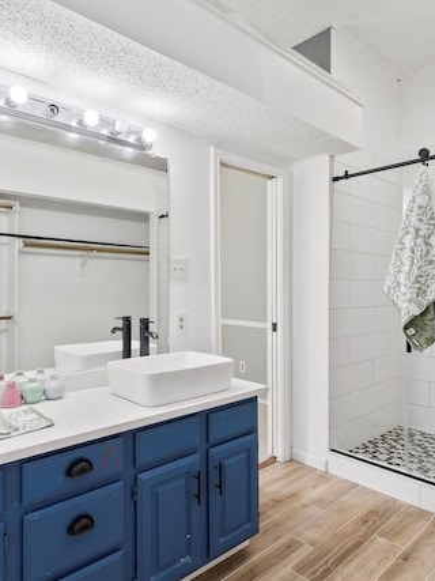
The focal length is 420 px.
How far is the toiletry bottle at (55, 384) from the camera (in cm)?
184.8
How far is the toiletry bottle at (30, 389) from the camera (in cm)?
177.8
